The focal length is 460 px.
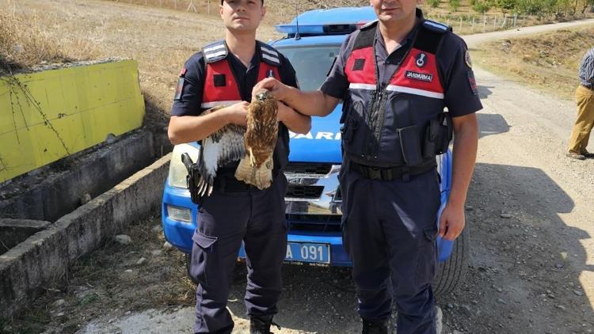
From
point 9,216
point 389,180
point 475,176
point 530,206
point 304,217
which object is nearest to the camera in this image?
point 389,180

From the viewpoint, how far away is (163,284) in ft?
11.1

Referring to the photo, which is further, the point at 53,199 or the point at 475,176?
the point at 475,176

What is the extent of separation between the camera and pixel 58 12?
16.7m

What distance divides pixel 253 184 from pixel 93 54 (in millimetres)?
5351

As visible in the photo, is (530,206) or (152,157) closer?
(530,206)

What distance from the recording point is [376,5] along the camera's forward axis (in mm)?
2043

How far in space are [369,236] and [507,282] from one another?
1.80 metres

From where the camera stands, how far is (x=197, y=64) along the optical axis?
2.10m

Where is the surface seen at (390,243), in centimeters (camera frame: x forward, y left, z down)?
(215, -44, 36)

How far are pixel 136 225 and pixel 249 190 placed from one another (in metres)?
2.50

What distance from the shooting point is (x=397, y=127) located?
6.66 feet

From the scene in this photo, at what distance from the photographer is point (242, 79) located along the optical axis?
213 cm

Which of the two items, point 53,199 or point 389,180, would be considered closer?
point 389,180

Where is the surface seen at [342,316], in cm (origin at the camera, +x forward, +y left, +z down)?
(297, -29, 97)

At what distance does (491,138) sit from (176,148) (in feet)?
19.1

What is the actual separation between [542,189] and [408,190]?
3.96 metres

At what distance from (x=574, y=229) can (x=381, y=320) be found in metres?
2.89

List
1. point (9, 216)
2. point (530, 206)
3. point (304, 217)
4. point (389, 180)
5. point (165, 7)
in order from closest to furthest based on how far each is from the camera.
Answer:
1. point (389, 180)
2. point (304, 217)
3. point (9, 216)
4. point (530, 206)
5. point (165, 7)

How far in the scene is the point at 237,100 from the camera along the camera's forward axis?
2111 millimetres

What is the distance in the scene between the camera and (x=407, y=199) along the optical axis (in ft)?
6.84

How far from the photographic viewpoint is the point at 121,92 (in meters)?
5.59

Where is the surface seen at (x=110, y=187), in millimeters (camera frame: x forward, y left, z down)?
(5152, 2087, 226)
